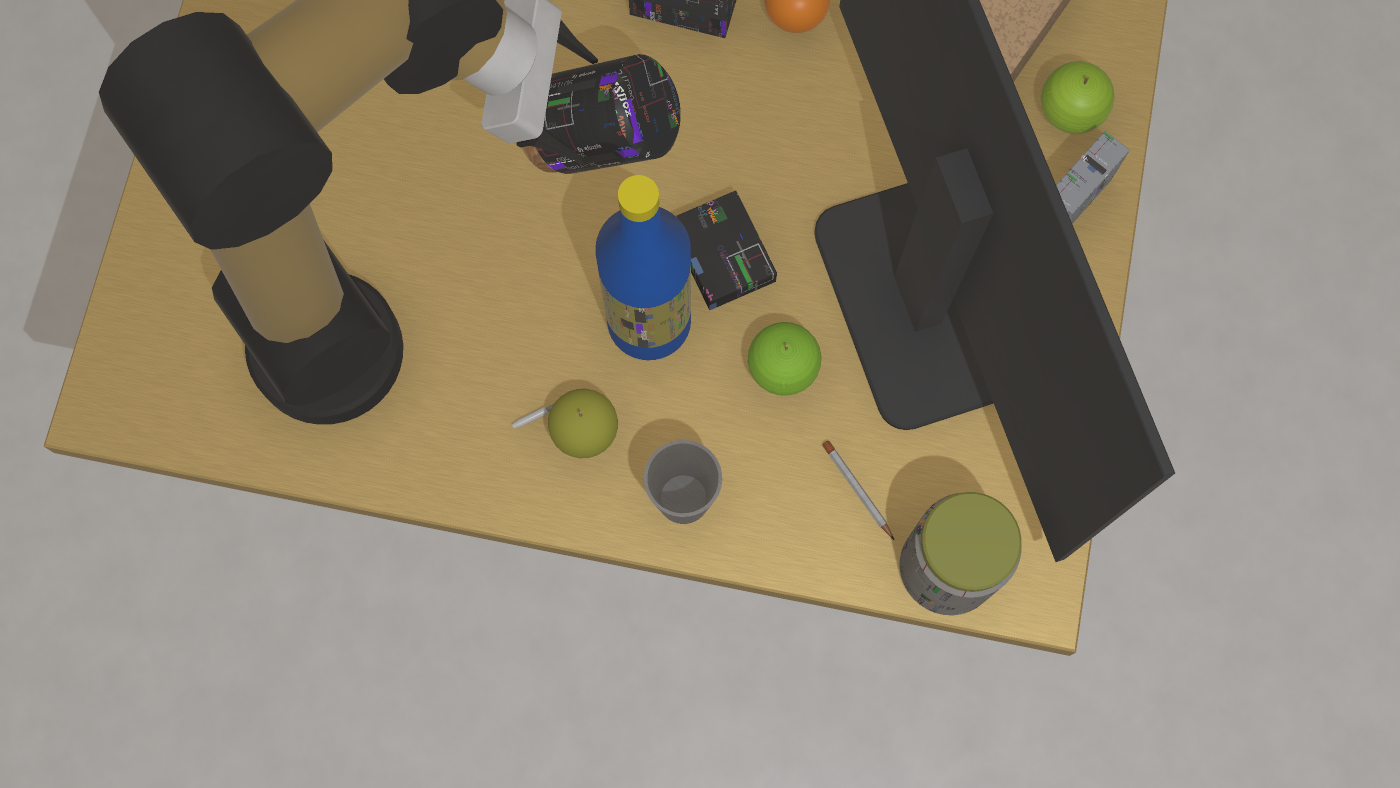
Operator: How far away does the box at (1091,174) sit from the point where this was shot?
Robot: About 1.47 m
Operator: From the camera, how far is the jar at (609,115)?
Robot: About 1.36 m
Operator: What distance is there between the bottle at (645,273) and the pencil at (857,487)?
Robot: About 0.30 m
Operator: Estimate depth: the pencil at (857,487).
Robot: About 1.46 m
